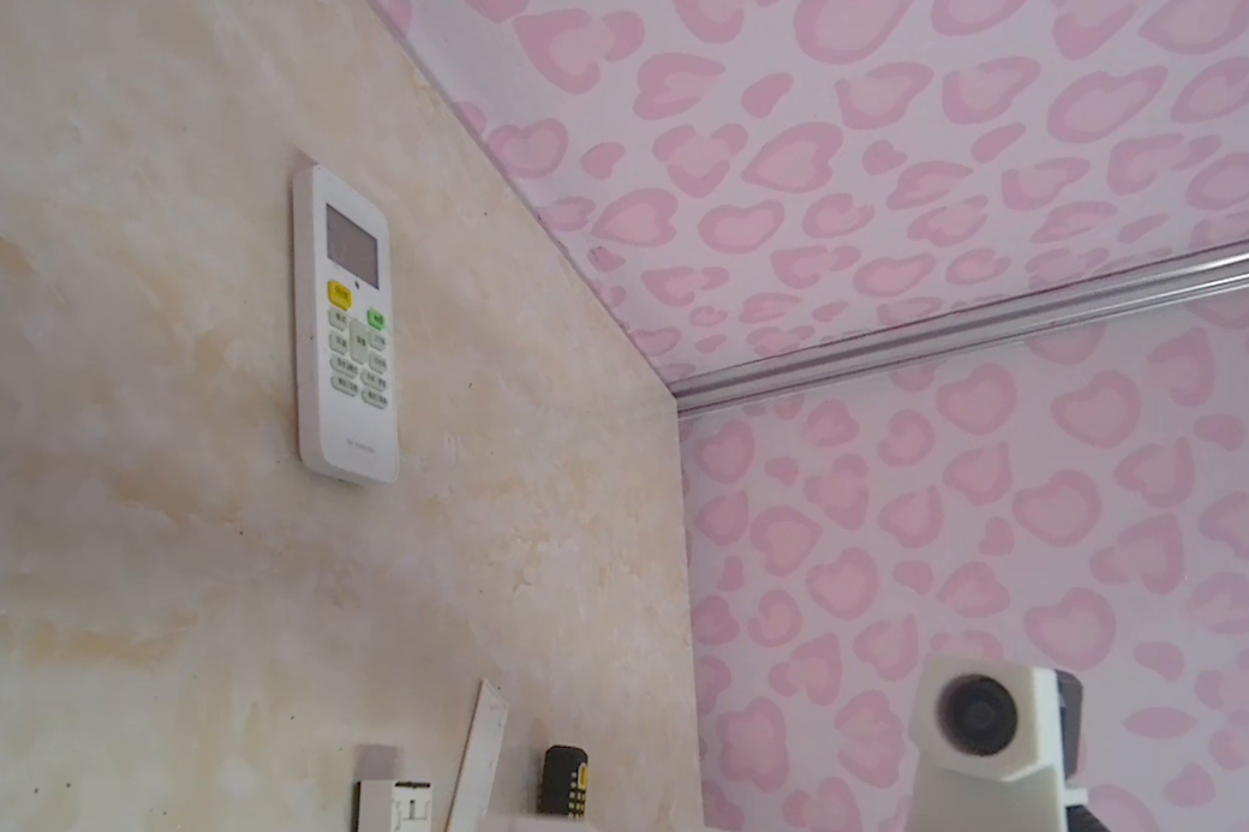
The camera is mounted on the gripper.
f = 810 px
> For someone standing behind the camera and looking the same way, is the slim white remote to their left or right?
Left
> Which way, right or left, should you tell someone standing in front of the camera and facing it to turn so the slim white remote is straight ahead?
Right
